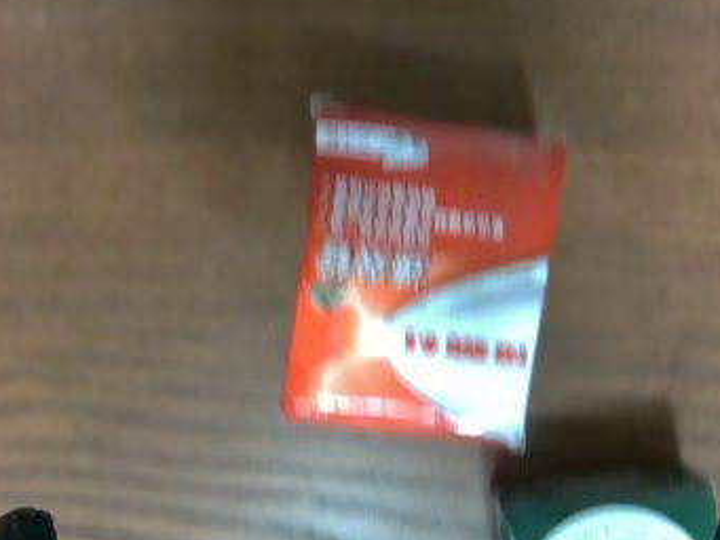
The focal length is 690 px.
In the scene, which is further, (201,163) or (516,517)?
(201,163)

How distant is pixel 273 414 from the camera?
22.6 cm

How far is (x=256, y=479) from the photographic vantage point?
0.23 meters

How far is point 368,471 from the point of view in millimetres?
225

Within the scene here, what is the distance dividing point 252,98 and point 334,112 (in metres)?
0.05

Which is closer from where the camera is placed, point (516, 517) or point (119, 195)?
point (516, 517)

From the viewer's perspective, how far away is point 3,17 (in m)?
0.23

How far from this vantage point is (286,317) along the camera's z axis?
22.6cm

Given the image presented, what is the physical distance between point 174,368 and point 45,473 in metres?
0.06

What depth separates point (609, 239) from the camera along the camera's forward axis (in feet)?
0.72

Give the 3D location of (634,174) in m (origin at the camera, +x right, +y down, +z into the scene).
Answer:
(0.088, -0.031, 0.219)

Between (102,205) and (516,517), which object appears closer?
(516,517)

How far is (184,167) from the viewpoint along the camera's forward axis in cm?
22.7

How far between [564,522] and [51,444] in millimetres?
169

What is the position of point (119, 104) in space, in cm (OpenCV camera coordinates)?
(-7.9, -5.4, 22.8)

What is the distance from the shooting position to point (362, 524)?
22.5 cm

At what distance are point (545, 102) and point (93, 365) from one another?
17.2cm

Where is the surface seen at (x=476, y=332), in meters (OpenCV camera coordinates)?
(0.032, 0.017, 0.187)

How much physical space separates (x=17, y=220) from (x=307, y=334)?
0.369ft

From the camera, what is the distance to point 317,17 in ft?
0.73

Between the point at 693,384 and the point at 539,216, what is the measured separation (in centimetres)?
8.6
